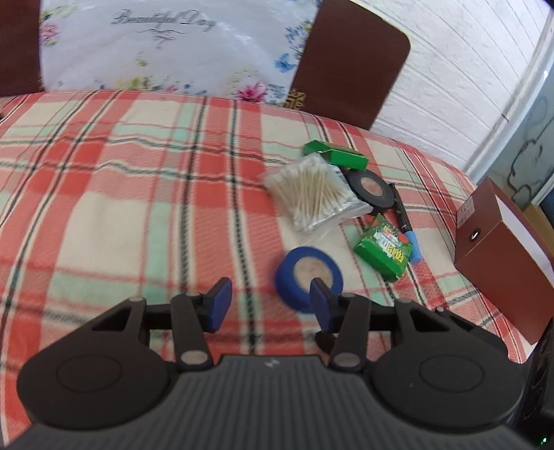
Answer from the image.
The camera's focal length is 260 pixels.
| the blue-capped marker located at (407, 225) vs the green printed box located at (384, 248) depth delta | 5.2 cm |
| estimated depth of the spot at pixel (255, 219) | 24.9 cm |
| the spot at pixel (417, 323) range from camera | 7.4 cm |
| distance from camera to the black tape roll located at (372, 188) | 33.2 cm |
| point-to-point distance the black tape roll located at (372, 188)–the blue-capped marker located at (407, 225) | 6.9 cm |
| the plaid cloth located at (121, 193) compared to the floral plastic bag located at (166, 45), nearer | the plaid cloth |
